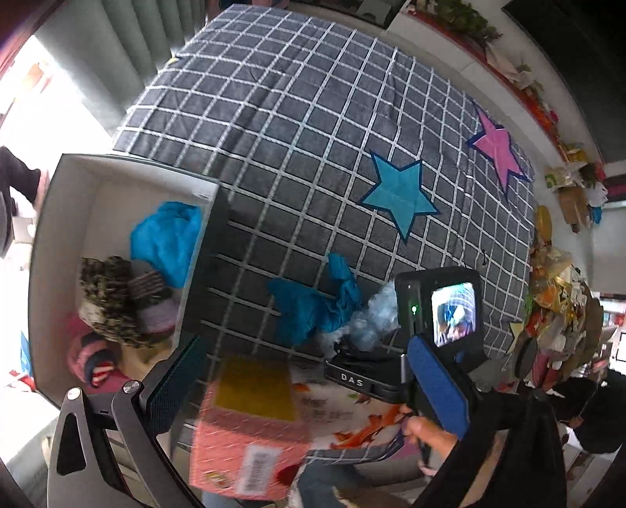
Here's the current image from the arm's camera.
Looking through the camera, the spot at <398, 347> is about 30 centimeters away.
From the spot at <167, 347> to the spot at <434, 241> it is 37 centimeters.
The image puts the spot at <167, 347> at a depth of 22 centimeters.
Measured from the camera, the spot at <490, 313> is 34 centimeters away.
Of the spot at <141, 118> and the spot at <468, 256>, the one farther from the camera is the spot at <468, 256>.
From the viewpoint of this photo, the spot at <434, 241> is 31 centimeters away.
